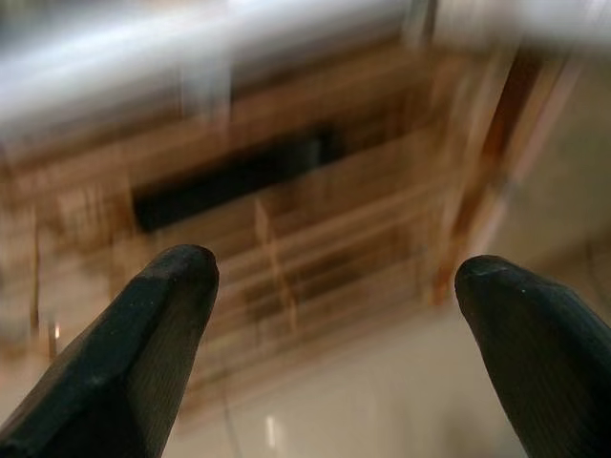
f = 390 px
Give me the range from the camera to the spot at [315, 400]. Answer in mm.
about 808 mm
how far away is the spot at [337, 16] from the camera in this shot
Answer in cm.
about 28.5 cm
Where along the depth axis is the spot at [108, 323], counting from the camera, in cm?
about 6.4 cm
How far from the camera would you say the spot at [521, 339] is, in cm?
about 7.6 cm
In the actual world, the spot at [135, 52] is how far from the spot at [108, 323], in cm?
about 27.4 cm
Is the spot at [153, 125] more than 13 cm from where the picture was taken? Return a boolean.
true
